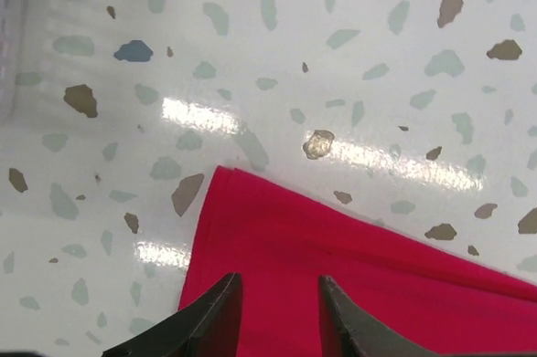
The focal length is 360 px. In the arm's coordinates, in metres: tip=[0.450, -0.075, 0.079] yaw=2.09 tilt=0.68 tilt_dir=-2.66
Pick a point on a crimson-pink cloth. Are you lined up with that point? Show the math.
Crimson-pink cloth: at (263, 232)
Spot straight below the gripper: (280, 246)
Gap right in the image: about -0.010 m
Gap up in the image: about 0.009 m
Image right, in the arm's axes = (cos(yaw), sin(yaw)) = (cos(2.09), sin(2.09)) = (-0.496, 0.868)
Image up, in the arm's axes = (-sin(yaw), cos(yaw)) = (-0.868, -0.496)
Move = gap right * image right + gap up * image up = -0.010 * (-0.496, 0.868) + 0.009 * (-0.868, -0.496) = (-0.003, -0.013) m
Goal = tip + move = (0.450, -0.075) + (-0.003, -0.013) = (0.447, -0.088) m
Distance to move = sqrt((-0.003)^2 + (-0.013)^2) = 0.013 m
Lined up (within 0.02 m)? 0.013 < 0.02, so yes
